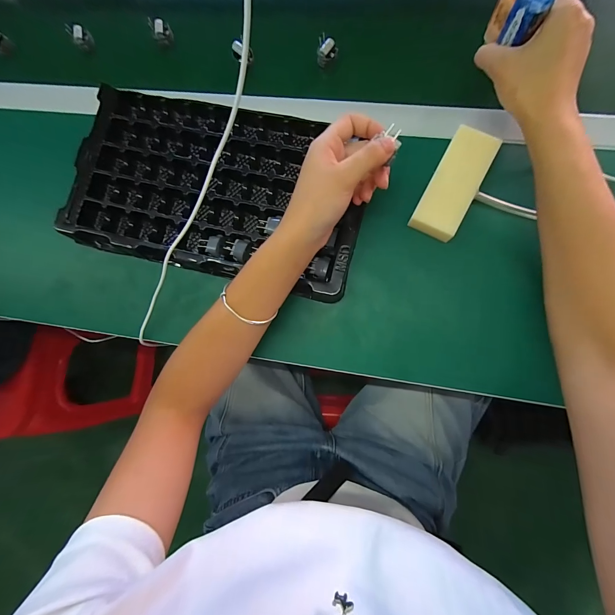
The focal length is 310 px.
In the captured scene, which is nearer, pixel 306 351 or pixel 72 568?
pixel 72 568

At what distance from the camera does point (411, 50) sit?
2.588 feet

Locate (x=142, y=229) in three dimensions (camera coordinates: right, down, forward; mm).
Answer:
(-216, -104, 397)

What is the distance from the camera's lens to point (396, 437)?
0.48 m

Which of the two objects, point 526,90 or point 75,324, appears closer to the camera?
point 526,90

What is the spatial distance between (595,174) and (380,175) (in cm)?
18.2

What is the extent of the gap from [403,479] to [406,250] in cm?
33.3

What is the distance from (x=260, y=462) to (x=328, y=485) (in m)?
0.12

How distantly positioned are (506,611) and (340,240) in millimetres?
316

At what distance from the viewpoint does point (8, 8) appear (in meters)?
1.20

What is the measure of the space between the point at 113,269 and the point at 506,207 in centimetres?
47.4

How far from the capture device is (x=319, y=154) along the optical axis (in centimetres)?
26.7

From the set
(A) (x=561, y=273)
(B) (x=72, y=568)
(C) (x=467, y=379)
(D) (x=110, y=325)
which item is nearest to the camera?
(B) (x=72, y=568)

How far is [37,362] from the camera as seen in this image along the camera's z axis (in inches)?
26.84

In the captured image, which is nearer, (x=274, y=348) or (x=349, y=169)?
(x=349, y=169)

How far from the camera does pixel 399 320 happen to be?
1.156 ft

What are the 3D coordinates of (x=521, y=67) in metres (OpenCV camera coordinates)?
(0.207, -0.233, 0.291)

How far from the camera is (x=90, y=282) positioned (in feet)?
1.31

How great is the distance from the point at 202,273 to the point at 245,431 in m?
0.26

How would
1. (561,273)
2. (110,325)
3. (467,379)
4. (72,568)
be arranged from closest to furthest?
(72,568) → (561,273) → (467,379) → (110,325)

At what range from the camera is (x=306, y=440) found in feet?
1.51

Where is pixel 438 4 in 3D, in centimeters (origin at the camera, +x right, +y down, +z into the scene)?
(31.0, -72.1, 71.1)

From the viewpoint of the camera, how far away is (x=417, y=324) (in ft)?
1.14
